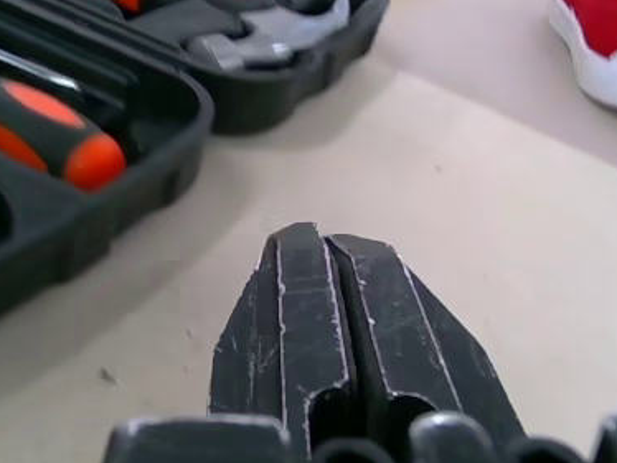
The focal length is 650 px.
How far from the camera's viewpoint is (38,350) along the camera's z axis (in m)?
0.162

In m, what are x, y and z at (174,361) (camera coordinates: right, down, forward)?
(-0.035, 0.033, 0.168)

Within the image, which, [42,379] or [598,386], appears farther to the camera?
[598,386]

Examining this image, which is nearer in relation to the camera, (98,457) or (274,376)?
(274,376)

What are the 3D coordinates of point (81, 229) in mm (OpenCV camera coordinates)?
(-59, -1, 169)

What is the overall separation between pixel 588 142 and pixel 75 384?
10.42 inches

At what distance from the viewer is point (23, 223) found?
0.536 feet

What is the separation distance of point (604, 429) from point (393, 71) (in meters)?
0.301

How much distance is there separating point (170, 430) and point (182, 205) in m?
0.163

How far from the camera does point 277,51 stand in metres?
0.273

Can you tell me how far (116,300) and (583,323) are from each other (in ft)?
0.479

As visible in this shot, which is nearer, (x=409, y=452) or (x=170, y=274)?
(x=409, y=452)

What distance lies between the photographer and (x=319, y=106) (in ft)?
0.973

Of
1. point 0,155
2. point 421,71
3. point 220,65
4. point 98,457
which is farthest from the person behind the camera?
point 421,71

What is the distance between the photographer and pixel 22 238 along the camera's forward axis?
153 millimetres

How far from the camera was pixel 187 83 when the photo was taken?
0.226 metres

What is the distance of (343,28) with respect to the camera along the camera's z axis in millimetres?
297

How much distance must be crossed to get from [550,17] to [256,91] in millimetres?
251

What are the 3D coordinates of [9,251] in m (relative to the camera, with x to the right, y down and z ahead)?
(-0.070, 0.005, 0.150)

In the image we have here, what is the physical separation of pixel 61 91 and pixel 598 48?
27.5cm

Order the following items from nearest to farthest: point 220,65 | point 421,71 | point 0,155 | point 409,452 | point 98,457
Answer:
point 409,452
point 98,457
point 0,155
point 220,65
point 421,71

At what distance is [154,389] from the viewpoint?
0.159 m

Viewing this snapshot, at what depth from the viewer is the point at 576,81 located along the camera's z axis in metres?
0.379
